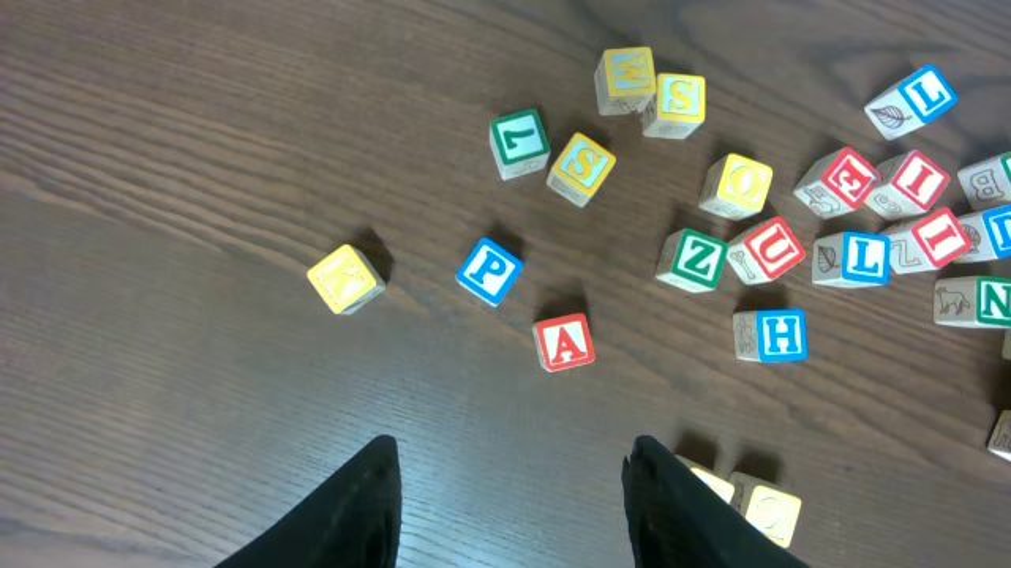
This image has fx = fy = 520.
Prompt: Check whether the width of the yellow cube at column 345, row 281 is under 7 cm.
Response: yes

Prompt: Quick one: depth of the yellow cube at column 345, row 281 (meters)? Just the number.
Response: 0.297

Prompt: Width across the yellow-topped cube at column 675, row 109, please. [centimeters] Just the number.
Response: 3.5

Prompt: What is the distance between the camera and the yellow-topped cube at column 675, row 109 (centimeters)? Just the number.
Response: 31.5

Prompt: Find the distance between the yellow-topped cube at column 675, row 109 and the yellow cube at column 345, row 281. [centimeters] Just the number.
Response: 22.5

